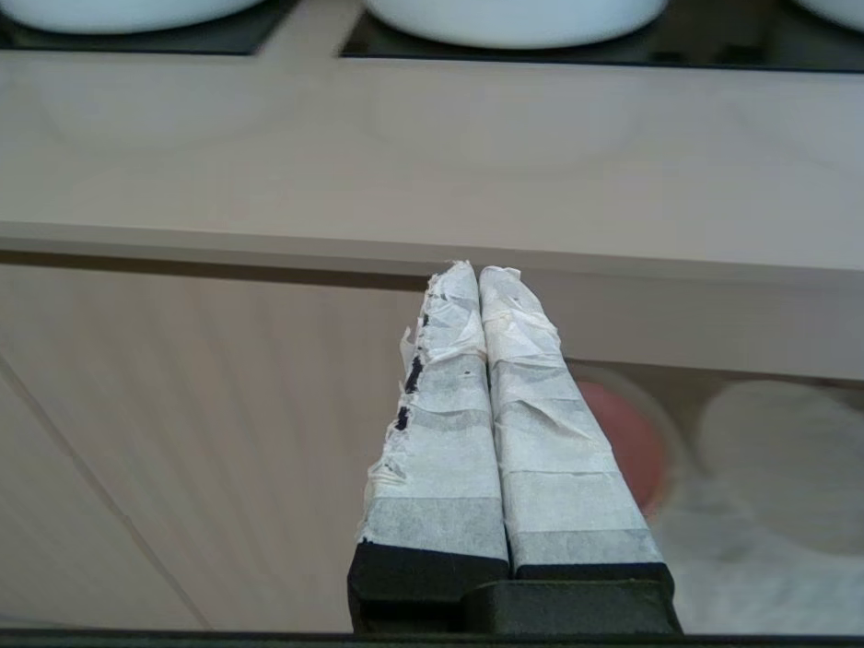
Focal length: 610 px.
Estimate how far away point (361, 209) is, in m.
0.39
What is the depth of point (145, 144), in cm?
45.9
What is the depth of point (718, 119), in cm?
47.6
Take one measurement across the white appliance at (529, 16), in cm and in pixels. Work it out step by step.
Actual span ≈ 27.9 cm
Edge pixels: (376, 16), (657, 16)
Apparent span = 657 - 376 = 281 px
